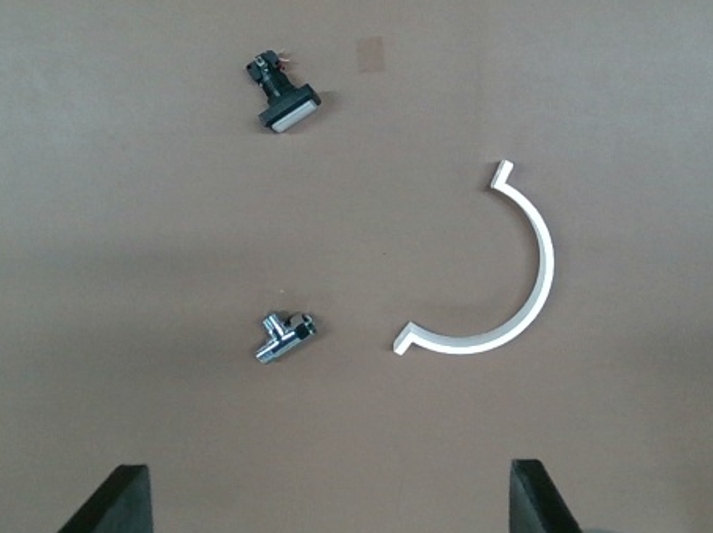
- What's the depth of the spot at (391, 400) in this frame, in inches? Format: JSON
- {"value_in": 22.6}
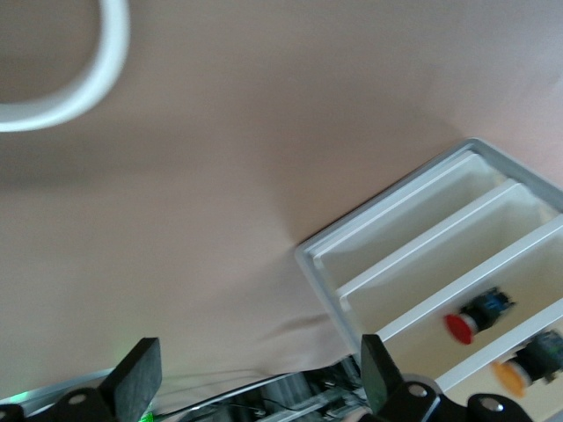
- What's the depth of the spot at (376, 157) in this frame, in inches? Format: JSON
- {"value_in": 16.0}
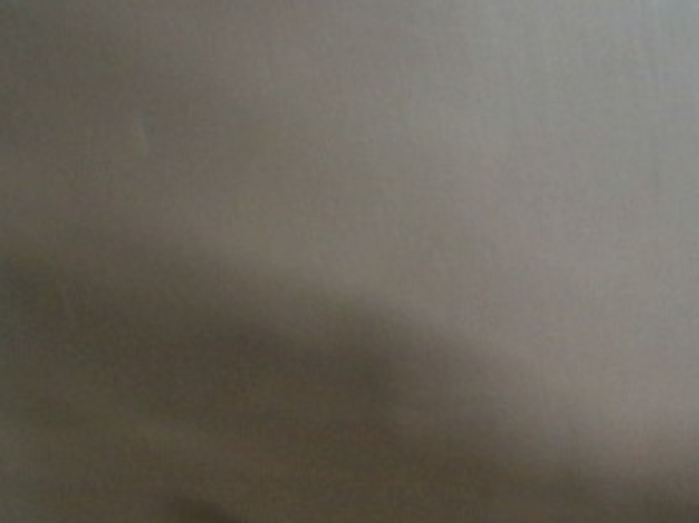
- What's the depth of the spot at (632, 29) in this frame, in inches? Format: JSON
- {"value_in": 6.6}
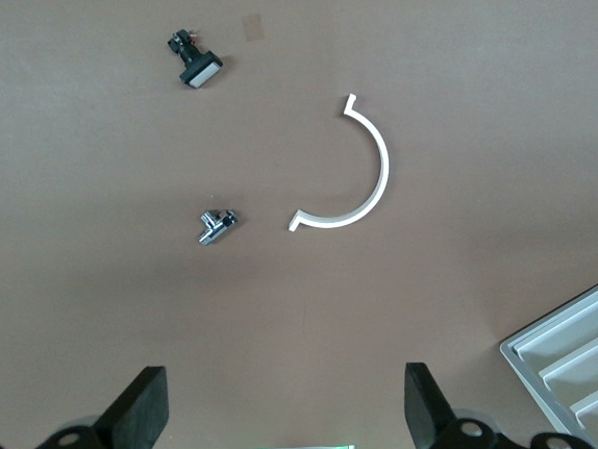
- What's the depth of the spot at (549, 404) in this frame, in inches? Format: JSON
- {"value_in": 18.7}
